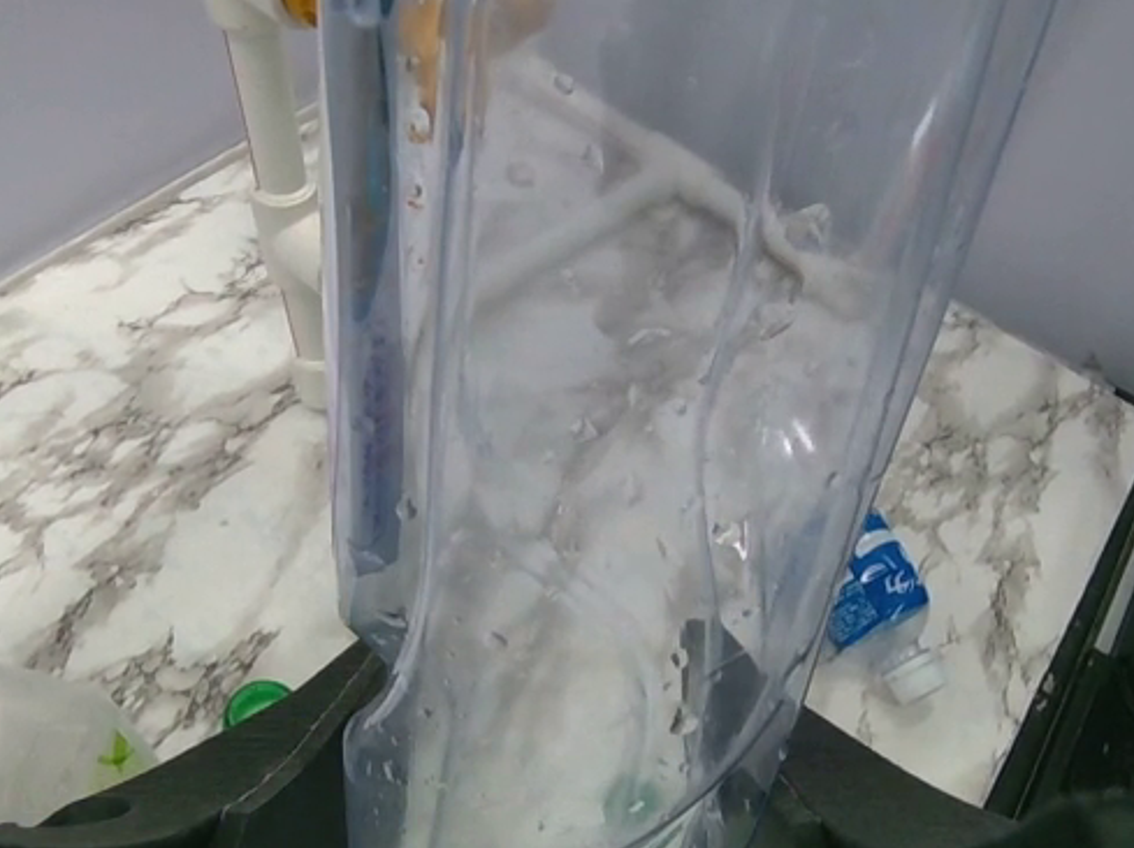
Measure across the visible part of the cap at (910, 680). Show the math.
Physical span ≈ 3.2 cm
Opposite edges: (893, 691), (941, 663)
Span in pixels = √((941 - 893)² + (691 - 663)²) = 56 px
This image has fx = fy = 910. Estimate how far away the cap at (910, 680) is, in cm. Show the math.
Depth = focal length × physical span / span in pixels = 910 × 3.2 / 56 = 52.0 cm
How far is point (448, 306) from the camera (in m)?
0.07
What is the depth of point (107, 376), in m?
0.59
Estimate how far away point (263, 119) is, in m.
0.41
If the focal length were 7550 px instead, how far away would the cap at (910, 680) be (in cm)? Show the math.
Depth = focal length × physical span / span in pixels = 7550 × 3.2 / 56 = 431.4 cm
